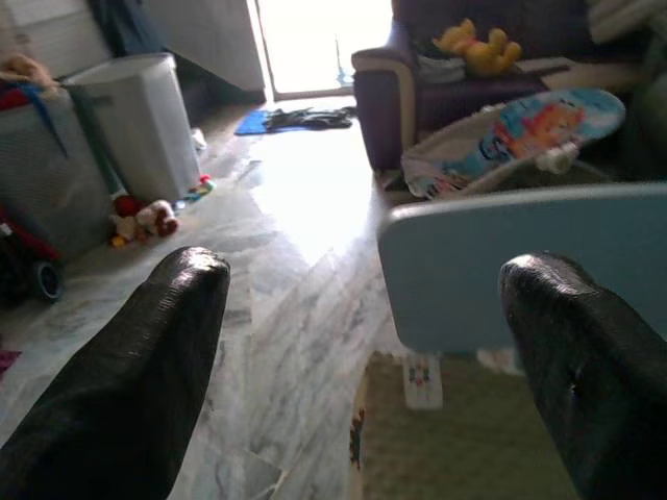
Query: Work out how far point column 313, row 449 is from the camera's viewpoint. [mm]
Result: About 935 millimeters.
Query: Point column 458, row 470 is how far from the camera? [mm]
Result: 449 millimeters, roughly.
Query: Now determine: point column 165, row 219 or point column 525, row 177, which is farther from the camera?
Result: Point column 165, row 219 is farther.
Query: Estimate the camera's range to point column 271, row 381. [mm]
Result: Around 1079 millimeters.
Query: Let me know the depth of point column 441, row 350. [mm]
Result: 528 millimeters or so.
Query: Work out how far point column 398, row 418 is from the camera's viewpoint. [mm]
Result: The camera is 487 millimeters from point column 398, row 418.
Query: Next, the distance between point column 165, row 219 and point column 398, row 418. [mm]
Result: 1414 millimeters
